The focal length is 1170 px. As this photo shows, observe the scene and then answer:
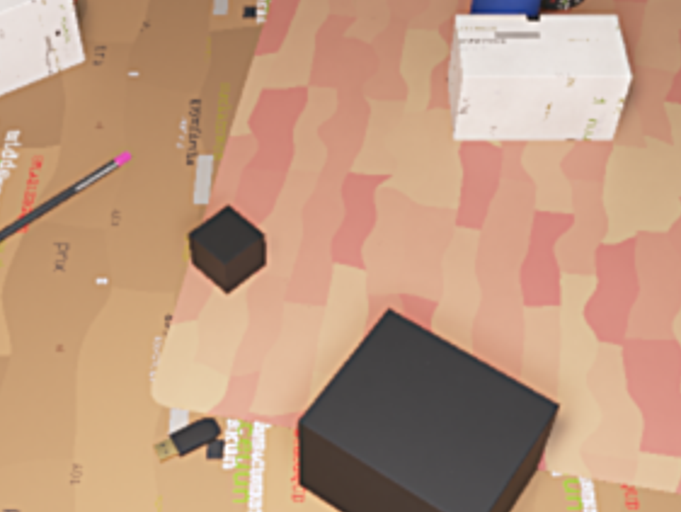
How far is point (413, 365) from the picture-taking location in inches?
27.05

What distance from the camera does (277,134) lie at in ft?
2.98

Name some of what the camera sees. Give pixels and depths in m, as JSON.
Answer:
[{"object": "block", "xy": [229, 248], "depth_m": 0.792}]

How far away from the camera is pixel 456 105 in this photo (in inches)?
35.07

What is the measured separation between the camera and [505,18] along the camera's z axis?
2.930 ft

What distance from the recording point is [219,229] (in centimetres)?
80.2
